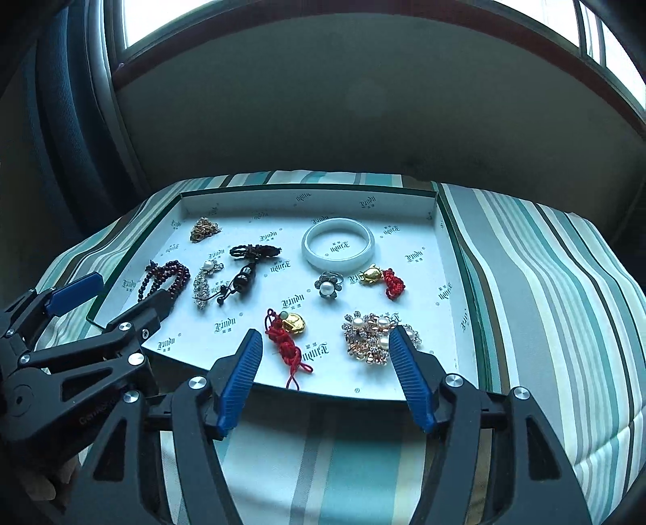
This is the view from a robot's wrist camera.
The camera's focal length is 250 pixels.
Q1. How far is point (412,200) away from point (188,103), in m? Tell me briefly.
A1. I'd say 0.678 m.

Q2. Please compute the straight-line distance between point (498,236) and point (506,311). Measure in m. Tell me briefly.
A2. Roughly 0.138 m in a straight line.

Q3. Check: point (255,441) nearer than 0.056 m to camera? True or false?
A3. false

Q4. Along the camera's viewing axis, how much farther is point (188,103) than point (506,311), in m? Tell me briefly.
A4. About 0.324 m further away.

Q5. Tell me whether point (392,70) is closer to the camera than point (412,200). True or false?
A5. false

